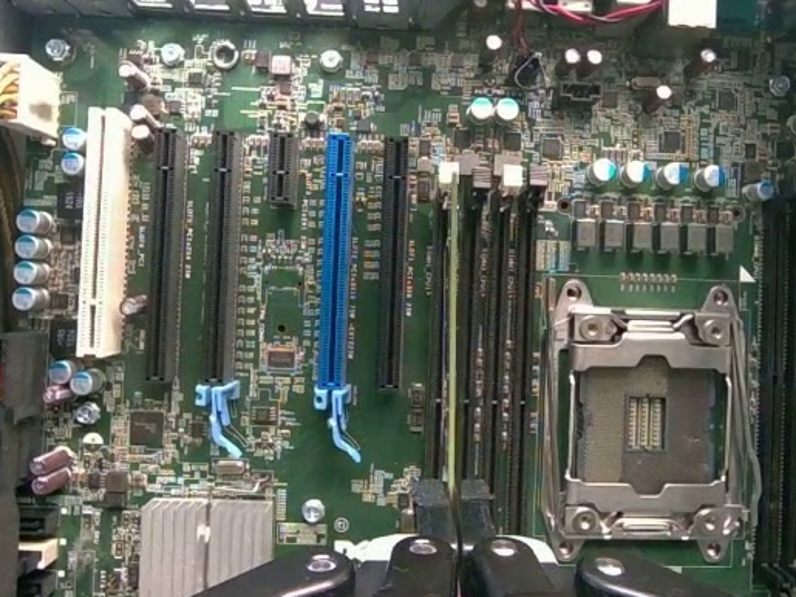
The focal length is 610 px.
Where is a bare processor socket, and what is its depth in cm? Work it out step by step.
Location: (640, 418)
Opposite edges: (648, 539), (652, 310)
Apparent size = sqrt((652 - 648)^2 + (539 - 310)^2) = 229 px
Actual size ≈ 8.4 cm
Distance = focal length * actual size / apparent size = 610 * 8.4 / 229 = 22.4 cm
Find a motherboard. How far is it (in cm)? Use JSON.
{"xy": [285, 342], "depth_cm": 22.4}
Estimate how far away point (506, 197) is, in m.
0.217
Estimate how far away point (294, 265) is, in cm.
22.5
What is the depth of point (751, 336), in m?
0.230
